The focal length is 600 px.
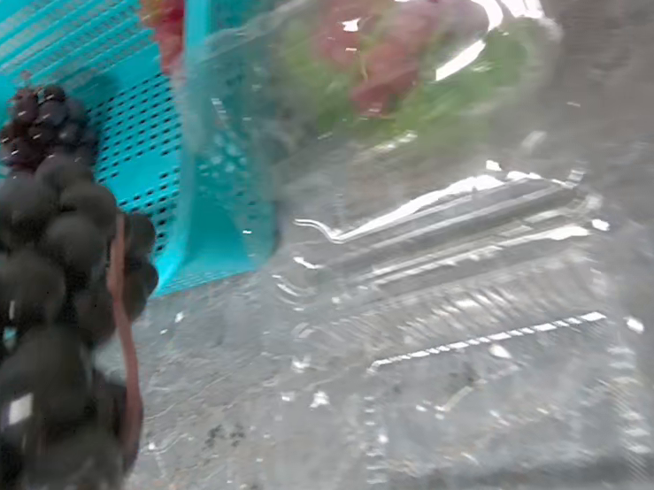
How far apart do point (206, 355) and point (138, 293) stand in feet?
0.727

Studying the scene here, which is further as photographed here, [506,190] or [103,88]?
[103,88]

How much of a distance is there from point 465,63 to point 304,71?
91 mm

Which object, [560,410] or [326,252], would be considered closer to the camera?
[560,410]

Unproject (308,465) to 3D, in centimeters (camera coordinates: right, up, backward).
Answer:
(-0.8, -11.2, -35.3)

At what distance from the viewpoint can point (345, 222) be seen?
1.213ft

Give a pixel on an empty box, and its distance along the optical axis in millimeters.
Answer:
(500,370), 296 millimeters

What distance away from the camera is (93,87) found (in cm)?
54.5

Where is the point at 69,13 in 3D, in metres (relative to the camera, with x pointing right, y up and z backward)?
(-0.203, 0.176, -0.488)

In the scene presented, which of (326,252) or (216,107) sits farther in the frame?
(326,252)

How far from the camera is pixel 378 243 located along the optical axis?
0.353m

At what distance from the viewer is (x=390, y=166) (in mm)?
357

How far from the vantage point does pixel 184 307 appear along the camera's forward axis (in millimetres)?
438

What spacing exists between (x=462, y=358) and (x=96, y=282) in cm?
18.9

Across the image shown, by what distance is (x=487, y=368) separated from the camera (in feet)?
0.985

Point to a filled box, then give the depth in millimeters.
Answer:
(427, 30), 277 millimeters

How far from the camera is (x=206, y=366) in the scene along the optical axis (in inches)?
16.35

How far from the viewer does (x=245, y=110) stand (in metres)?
0.338

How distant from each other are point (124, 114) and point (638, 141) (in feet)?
1.366
